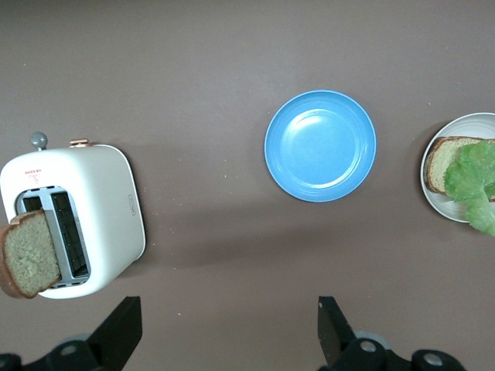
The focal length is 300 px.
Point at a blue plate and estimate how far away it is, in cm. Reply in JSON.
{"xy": [320, 141], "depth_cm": 54.6}
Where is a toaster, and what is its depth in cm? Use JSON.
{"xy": [81, 185], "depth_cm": 41.5}
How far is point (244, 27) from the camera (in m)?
0.526
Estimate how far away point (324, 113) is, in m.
0.537
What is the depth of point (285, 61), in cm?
53.3
